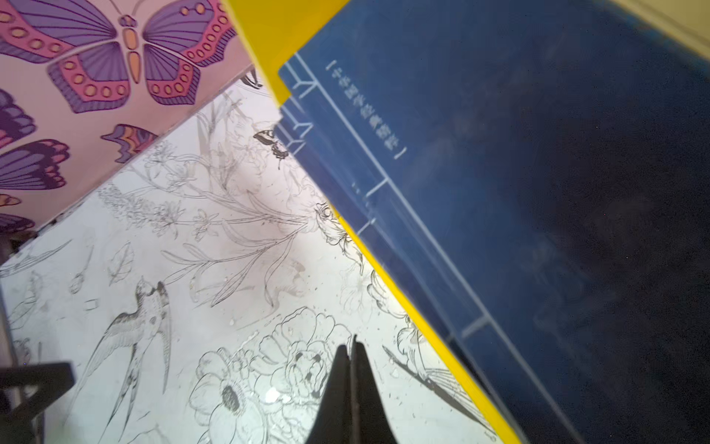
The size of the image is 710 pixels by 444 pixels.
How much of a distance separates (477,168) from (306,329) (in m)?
0.233

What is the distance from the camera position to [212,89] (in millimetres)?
435

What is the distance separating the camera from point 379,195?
8.6 centimetres

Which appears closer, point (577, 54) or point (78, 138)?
point (577, 54)

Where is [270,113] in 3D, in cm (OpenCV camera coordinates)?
(-10.9, -13.4, 35.1)

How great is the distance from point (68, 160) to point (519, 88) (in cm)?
54.3

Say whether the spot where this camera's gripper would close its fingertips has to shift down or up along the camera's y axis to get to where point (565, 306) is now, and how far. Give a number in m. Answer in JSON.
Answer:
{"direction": "up", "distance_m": 0.028}

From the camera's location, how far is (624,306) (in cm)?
6.2

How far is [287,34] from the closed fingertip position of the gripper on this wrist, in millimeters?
122

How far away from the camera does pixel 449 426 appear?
0.217 meters

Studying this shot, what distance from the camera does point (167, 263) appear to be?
0.986 ft

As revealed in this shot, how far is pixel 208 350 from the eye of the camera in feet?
0.862

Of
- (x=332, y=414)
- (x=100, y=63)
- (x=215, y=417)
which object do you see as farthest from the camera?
(x=100, y=63)

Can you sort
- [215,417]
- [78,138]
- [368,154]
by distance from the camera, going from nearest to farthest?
[368,154] → [215,417] → [78,138]

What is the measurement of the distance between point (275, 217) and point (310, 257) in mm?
66

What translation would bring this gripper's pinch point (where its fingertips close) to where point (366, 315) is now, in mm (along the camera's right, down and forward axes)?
(19, 44, 159)

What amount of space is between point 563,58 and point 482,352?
8.4cm

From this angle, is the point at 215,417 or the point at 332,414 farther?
the point at 215,417

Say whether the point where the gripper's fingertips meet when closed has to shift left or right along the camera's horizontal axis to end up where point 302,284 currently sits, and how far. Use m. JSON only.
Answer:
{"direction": "left", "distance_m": 0.049}

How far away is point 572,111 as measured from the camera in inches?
2.79

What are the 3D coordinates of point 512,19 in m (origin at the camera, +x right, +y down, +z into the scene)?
(0.053, -0.059, 0.080)

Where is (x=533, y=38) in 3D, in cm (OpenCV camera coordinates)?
(5.7, -5.1, 7.7)

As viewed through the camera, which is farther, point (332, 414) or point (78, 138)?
point (78, 138)

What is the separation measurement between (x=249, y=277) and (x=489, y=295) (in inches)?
10.35

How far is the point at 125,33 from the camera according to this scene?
31.7 cm

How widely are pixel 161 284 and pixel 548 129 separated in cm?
36.7

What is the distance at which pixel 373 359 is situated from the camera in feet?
0.790
